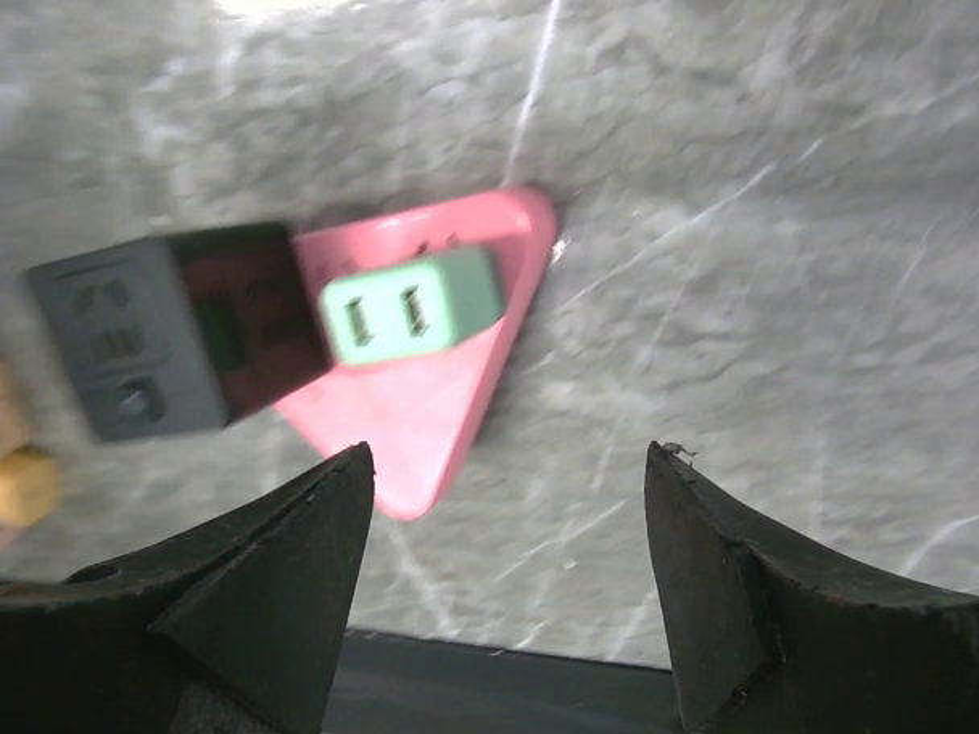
Input: Would moving the tan cube socket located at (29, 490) a bit to the right, as the camera sees it, bring it sideways closer to the plug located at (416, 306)?
a) yes
b) no
Output: a)
Input: After the wrist spins the camera 360 degrees about its viewing axis, where does the tan cube socket appear, left or right?
a) left
b) right
Output: a)
